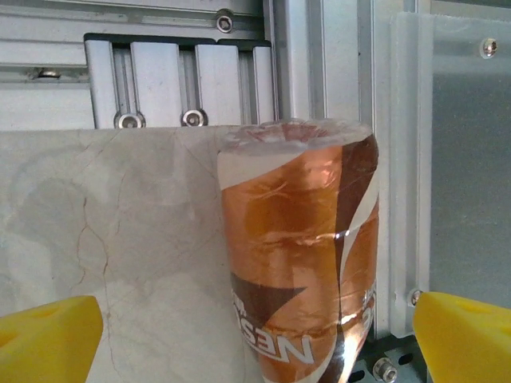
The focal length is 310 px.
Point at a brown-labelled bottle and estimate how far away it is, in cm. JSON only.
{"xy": [299, 255], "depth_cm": 9.5}
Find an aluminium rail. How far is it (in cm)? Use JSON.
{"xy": [184, 76], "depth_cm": 15.0}
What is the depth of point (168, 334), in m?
0.15
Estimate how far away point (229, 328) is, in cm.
15.7
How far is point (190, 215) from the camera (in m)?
0.14
